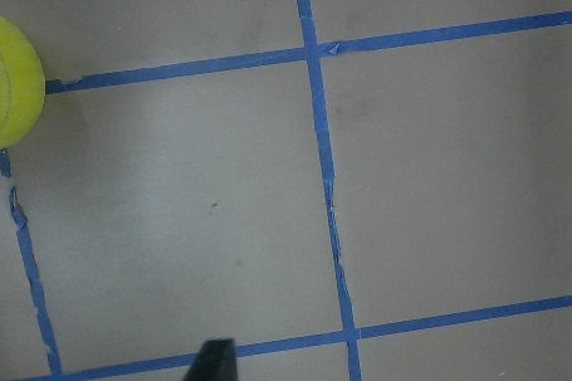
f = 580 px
If I want the fingers aimed exactly at the yellow tape roll near column 8, row 62, how do I shift them without going forward (cm)? Round it. left: 26, then up: 8
find the forward offset of the yellow tape roll near column 8, row 62 from the fingertips along the gripper's axis
Report lengths in cm. Round it. Number only. 25
